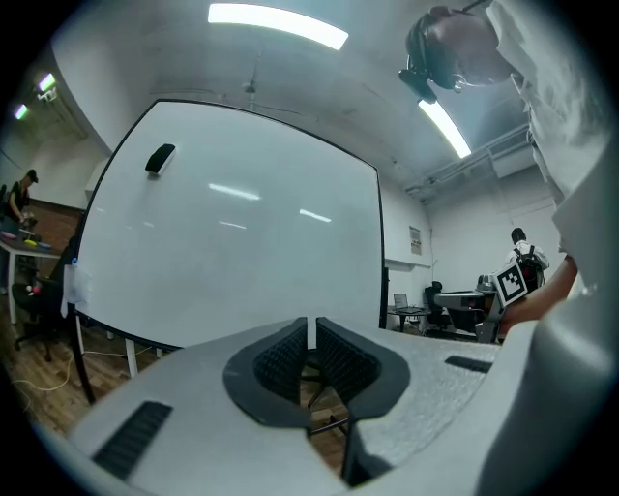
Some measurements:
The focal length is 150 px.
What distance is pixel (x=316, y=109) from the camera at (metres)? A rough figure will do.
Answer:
1.75m
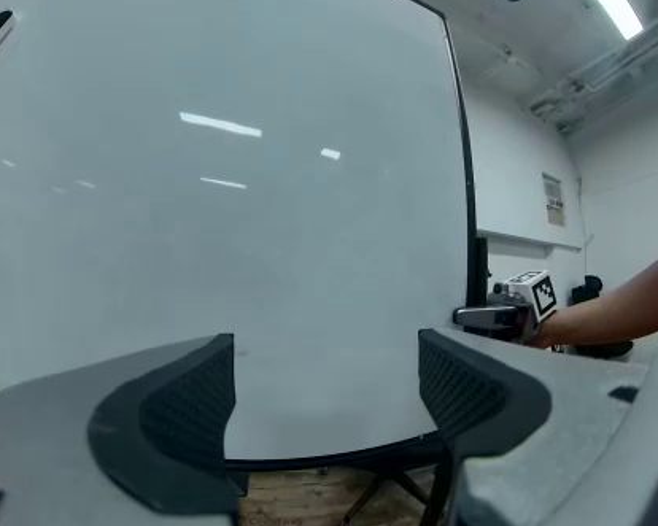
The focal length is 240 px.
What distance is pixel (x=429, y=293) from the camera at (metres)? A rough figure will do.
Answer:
0.32m
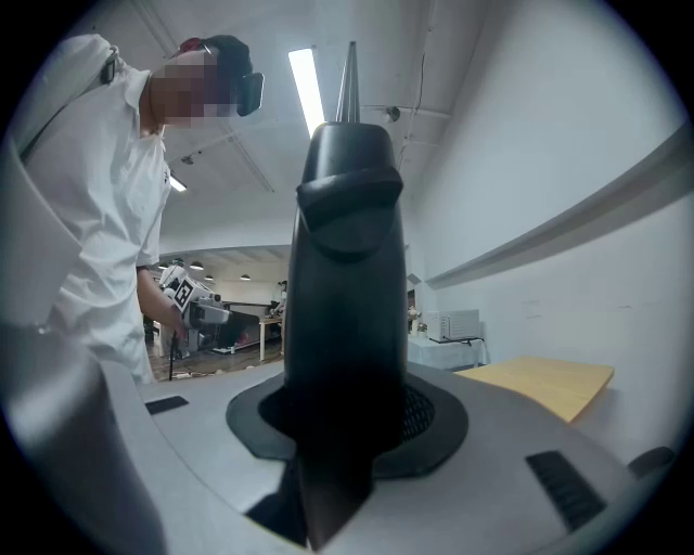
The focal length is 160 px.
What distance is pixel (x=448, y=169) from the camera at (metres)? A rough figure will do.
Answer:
1.68m
